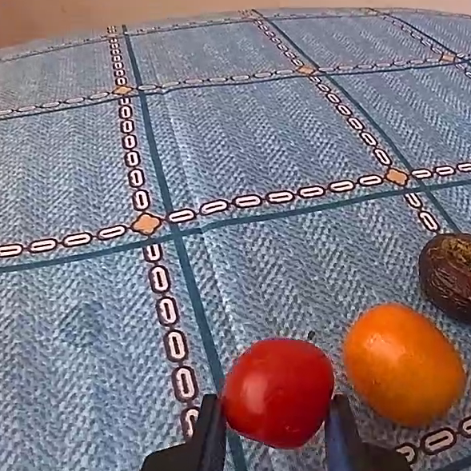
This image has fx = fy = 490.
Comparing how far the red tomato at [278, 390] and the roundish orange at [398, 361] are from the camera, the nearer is the red tomato.
